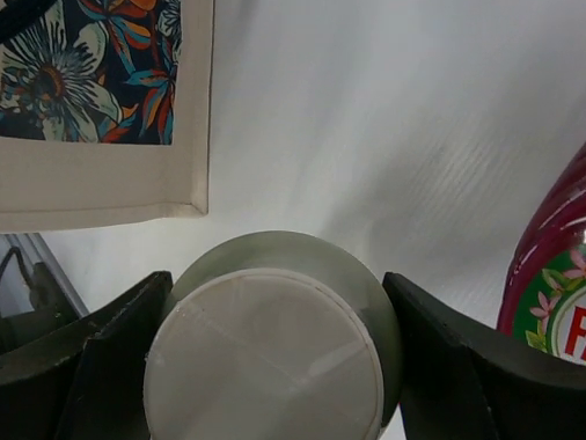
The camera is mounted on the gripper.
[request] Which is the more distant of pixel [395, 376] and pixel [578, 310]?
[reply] pixel [578, 310]
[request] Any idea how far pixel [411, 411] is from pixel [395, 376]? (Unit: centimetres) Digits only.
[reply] 1.5
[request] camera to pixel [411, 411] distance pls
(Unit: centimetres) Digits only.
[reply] 12.0
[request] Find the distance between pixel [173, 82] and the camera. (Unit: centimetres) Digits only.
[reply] 33.1
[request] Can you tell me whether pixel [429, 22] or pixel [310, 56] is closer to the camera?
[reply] pixel [429, 22]
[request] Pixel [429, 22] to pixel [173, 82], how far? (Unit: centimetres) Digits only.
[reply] 18.5
